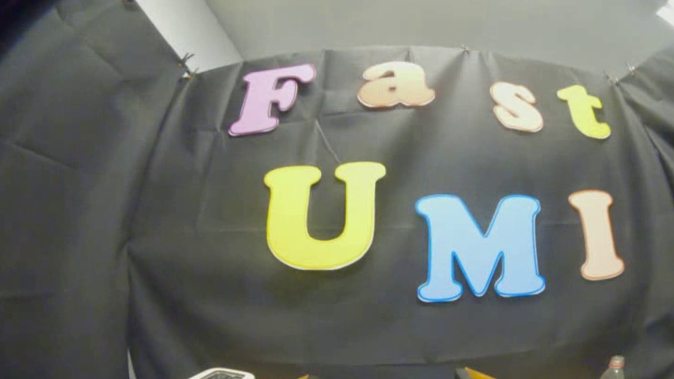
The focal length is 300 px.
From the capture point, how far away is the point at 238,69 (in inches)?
49.23

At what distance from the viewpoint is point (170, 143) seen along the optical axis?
3.498 ft

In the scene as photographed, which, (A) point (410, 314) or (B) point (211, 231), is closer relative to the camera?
(A) point (410, 314)

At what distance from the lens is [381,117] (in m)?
0.975

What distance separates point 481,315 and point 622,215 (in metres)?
0.682

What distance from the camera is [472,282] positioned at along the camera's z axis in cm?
69.0

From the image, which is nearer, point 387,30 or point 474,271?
point 474,271

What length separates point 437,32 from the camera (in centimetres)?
197.2

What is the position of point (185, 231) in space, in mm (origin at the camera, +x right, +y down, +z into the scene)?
(-498, 129, 878)

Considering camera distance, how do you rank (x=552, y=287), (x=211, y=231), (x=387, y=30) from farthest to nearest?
(x=387, y=30)
(x=211, y=231)
(x=552, y=287)

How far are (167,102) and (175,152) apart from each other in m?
0.331

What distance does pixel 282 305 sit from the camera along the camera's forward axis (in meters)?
0.745

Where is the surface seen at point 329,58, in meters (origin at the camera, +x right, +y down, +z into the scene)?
(-0.053, -0.651, 1.188)

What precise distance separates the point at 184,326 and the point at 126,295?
23.7 cm

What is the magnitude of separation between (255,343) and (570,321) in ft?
3.021

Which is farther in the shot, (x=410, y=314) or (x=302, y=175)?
(x=302, y=175)

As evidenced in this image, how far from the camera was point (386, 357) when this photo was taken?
0.639m

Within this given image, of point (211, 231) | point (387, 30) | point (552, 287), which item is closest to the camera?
point (552, 287)

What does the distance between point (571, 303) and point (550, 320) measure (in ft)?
0.311

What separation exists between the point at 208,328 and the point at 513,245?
3.080 feet

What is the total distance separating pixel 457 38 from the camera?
196.7 centimetres

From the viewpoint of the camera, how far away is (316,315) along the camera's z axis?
28.38 inches

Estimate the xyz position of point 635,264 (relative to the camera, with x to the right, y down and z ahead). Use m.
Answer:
(0.992, 0.224, 0.592)
